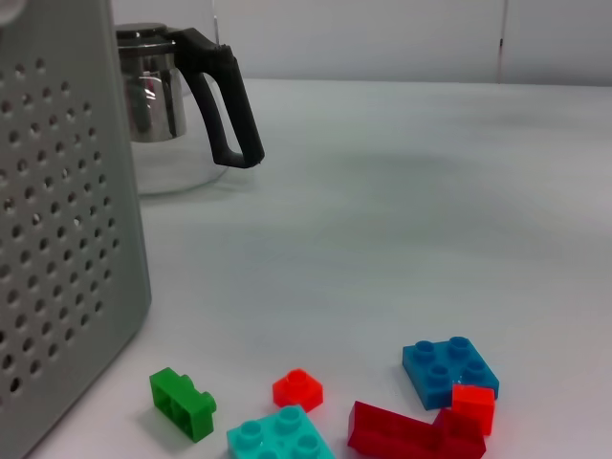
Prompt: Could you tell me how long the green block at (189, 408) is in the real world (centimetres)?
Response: 3.4 centimetres

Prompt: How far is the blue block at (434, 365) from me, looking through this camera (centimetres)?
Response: 25.0 centimetres

